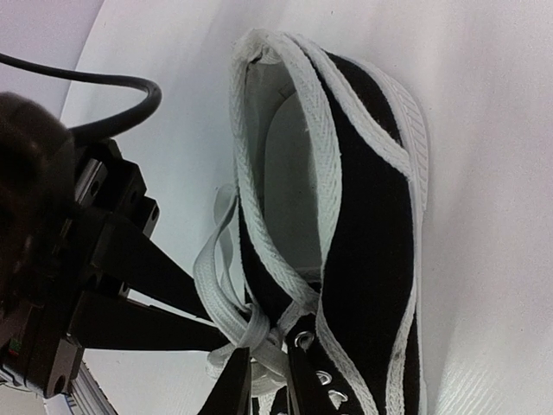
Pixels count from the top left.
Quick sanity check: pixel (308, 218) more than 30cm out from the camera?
no
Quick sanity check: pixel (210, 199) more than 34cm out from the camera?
no
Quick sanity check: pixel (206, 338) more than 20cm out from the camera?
no
